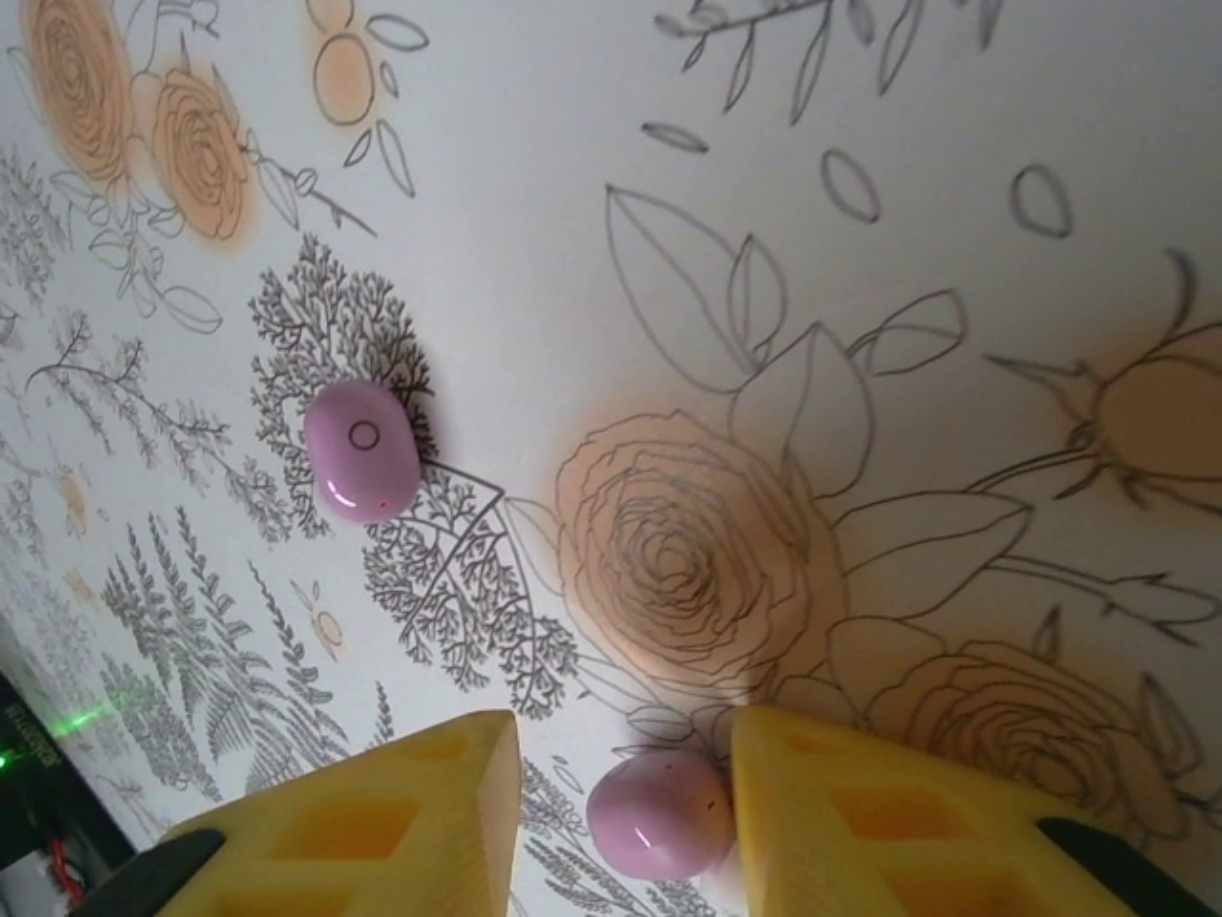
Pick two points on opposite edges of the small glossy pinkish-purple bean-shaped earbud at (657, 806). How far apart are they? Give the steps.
Real span ≈ 1.6 cm
Edges: (644, 753), (675, 879)
Span in pixels = √((675 − 644)² + (879 − 753)²) = 130 px
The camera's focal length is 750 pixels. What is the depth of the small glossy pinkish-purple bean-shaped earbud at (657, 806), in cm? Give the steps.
Distance = focal length × real span / span in pixels = 750 × 1.6 / 130 = 9.2 cm
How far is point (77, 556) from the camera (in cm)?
23.7
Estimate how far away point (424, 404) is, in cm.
11.1
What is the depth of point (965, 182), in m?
0.062
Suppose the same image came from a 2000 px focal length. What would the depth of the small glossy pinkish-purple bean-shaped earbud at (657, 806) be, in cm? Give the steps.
Distance = focal length × real span / span in pixels = 2000 × 1.6 / 130 = 24.6 cm
